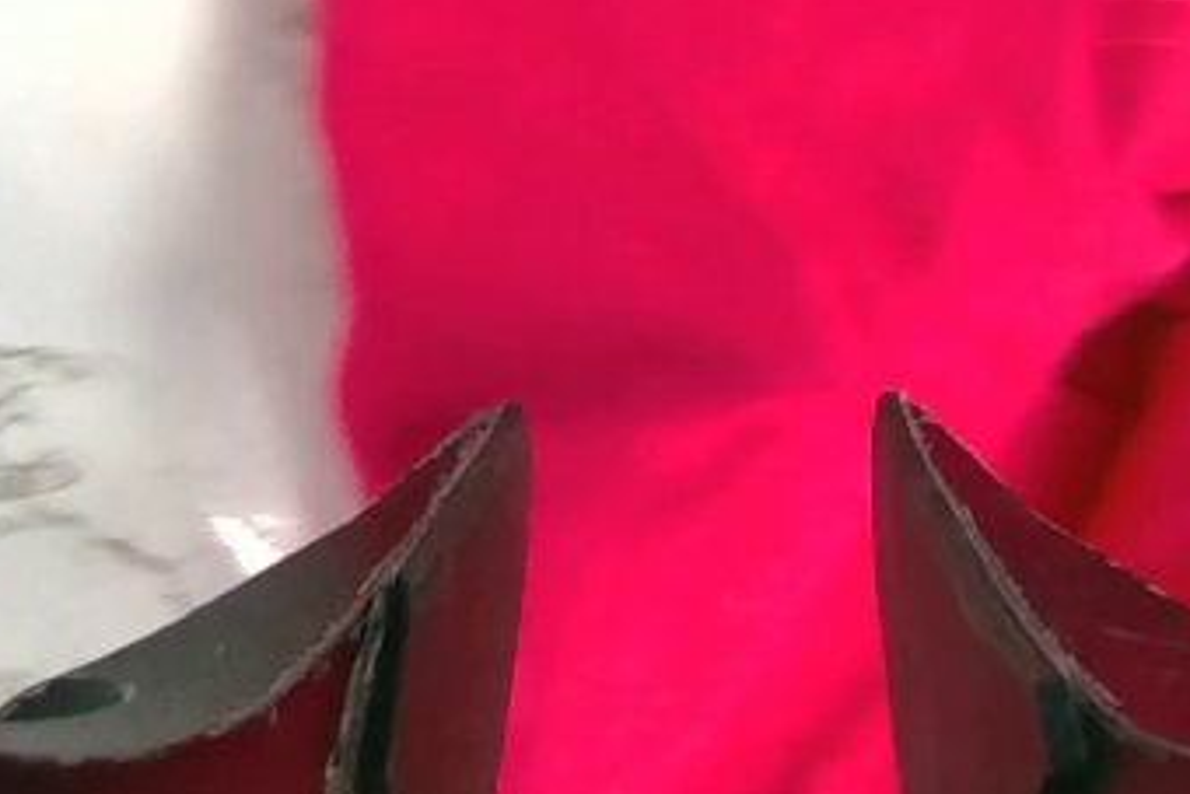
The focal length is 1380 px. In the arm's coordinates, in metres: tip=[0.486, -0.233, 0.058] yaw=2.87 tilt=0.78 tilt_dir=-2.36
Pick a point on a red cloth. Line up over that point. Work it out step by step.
Red cloth: at (1146, 29)
Where the gripper would land: (625, 387)
Error right in the picture ~ 0.076 m
Error up in the picture ~ 0.041 m
Picture right, in the arm's axes = (cos(yaw), sin(yaw)) = (cos(2.87), sin(2.87)) = (-0.963, 0.268)
Picture up, in the arm's axes = (-sin(yaw), cos(yaw)) = (-0.268, -0.963)
Move = error right * picture right + error up * picture up = 0.076 * (-0.963, 0.268) + 0.041 * (-0.268, -0.963) = (-0.084, -0.019) m
Target = tip + move = (0.486, -0.233) + (-0.084, -0.019) = (0.402, -0.252) m
Distance to move = sqrt((-0.084)**2 + (-0.019)**2) = 0.086 m
Lined up already (within 0.02 m)? 0.086 >= 0.02, so no
